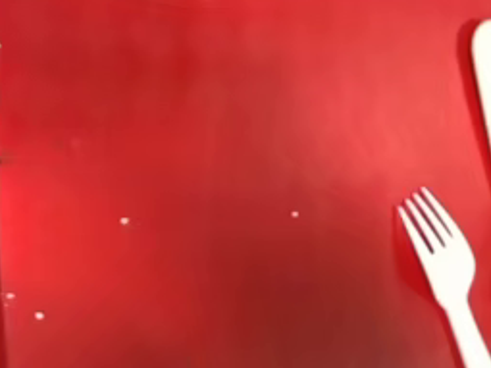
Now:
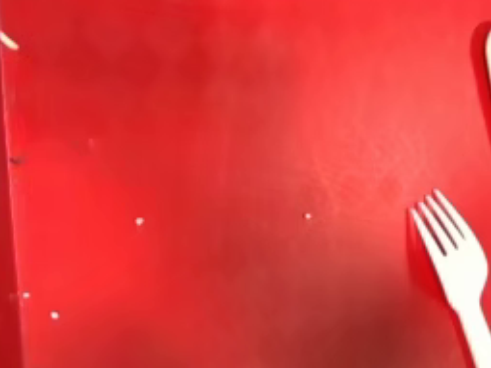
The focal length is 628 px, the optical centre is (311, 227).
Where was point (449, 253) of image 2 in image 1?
[436, 250]
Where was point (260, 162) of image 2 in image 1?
[247, 161]
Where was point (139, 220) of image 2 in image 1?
[124, 220]
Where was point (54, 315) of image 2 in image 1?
[39, 315]
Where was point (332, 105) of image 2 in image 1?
[318, 102]
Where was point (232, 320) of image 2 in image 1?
[219, 319]
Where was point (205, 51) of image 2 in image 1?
[189, 49]
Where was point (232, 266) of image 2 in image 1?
[218, 265]
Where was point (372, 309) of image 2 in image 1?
[360, 307]
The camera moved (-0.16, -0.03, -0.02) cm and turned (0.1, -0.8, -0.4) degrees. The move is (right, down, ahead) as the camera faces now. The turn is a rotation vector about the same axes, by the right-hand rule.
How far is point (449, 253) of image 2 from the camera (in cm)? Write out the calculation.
Match in image 1: (436, 250)
Lens distortion: small
Without the rotation = (436, 250) rotated by (-0.1, 0.8, 0.4) degrees = (445, 252)
Disparity in x = 445 − 449 = -4 px, too small to triangulate
Depth ≈ 26.1 cm
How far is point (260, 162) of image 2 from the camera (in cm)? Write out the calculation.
Match in image 1: (247, 161)
Lens distortion: small
Without the rotation = (247, 161) rotated by (-0.1, 0.8, 0.4) degrees = (256, 162)
Disparity in x = 256 − 260 = -4 px, too small to triangulate
Depth ≈ 21.1 cm
